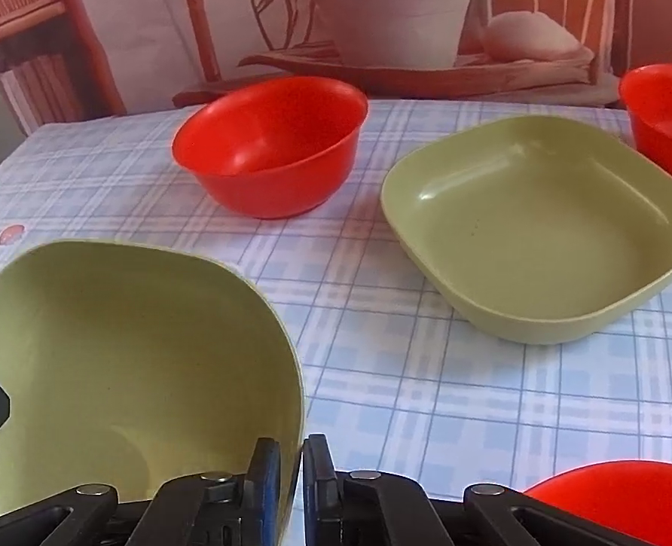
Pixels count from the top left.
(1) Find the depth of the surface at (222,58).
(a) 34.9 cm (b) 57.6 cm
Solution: b
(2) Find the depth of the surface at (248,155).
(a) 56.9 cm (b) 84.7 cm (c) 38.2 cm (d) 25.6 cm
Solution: c
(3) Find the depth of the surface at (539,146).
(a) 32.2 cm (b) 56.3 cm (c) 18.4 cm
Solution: a
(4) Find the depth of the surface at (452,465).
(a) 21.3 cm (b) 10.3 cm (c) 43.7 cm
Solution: a
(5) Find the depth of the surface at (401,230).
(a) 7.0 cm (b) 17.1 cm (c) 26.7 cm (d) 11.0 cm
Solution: c
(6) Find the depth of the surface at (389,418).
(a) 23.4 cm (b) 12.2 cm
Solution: a
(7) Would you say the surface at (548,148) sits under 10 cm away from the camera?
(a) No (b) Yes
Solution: a
